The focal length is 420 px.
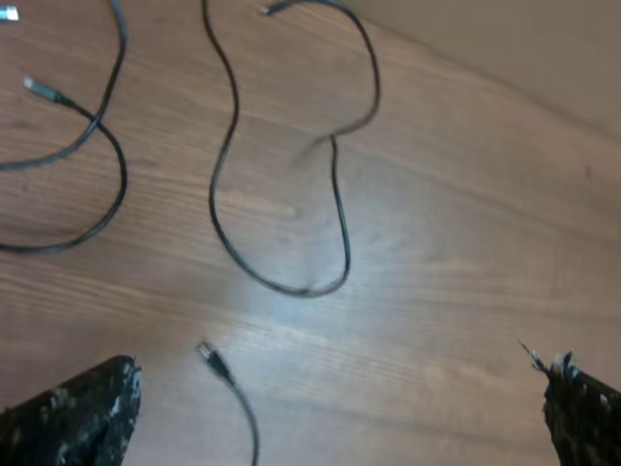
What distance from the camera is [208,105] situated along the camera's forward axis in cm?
44.9

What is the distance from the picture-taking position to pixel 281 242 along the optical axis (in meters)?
0.449

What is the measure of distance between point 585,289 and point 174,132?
0.550 m

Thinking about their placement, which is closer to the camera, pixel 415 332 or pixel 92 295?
pixel 92 295

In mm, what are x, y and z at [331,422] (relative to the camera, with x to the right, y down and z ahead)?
(23, 197, 436)

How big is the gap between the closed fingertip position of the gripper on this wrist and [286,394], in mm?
360

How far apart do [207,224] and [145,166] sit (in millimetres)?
82

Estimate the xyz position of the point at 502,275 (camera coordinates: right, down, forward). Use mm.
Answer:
(242, 53, 509)

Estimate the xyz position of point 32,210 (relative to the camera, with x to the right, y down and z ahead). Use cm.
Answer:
(-24.8, -2.0, 40.0)

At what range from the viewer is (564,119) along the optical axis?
56.6cm

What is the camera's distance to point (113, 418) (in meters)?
0.089

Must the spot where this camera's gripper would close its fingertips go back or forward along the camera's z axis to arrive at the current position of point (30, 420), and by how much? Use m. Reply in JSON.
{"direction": "back", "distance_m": 0.027}

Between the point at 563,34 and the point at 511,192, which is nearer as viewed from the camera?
the point at 563,34

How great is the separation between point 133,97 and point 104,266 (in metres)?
0.168

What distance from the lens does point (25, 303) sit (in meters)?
0.389

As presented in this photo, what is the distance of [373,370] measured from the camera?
1.489 feet

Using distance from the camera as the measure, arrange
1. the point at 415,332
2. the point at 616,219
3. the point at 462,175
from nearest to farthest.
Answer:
the point at 415,332, the point at 462,175, the point at 616,219

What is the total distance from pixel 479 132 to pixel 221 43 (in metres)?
0.330

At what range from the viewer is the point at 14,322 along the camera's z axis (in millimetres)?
385

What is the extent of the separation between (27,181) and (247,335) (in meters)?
0.245

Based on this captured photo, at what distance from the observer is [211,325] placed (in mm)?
422

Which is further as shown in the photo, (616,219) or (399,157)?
(616,219)

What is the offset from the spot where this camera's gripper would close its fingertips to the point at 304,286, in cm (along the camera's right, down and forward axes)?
(-1.3, 2.3, 35.3)

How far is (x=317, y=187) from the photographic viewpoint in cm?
46.6

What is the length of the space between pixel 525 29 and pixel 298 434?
50.8 cm

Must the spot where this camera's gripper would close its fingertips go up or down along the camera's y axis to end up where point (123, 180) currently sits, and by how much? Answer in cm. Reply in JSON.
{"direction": "up", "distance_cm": 8.4}

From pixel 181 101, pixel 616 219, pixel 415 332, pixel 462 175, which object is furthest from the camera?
pixel 616 219
